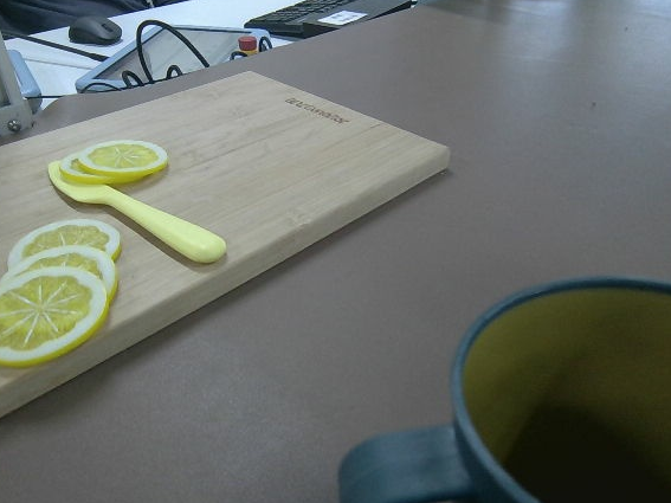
Q1. From where the camera stands, is the spot at pixel (475, 211) or the spot at pixel (163, 19) closer?
A1. The spot at pixel (475, 211).

Q2. what depth is the spot at pixel (625, 24) at
Measure in mm.
A2. 737 mm.

Q3. Determine whether the spot at pixel (526, 378) is located at a distance greater than 400 mm from the camera.
A3. No.

Q4. In terms of distance to the camera, which is greater: the spot at pixel (331, 311) or the spot at pixel (265, 56)?
A4. The spot at pixel (265, 56).

Q5. what is distance of the spot at pixel (563, 337) to the camera
Measure in mm.
A5. 148 mm.

Q6. Estimate the distance that separates the spot at pixel (265, 56) and the spot at pixel (526, 378). Measure in mm.
A6. 555 mm.

Q7. How far is the spot at pixel (625, 24) from the spot at pixel (475, 211)? Measure in mm.
A7. 544 mm.

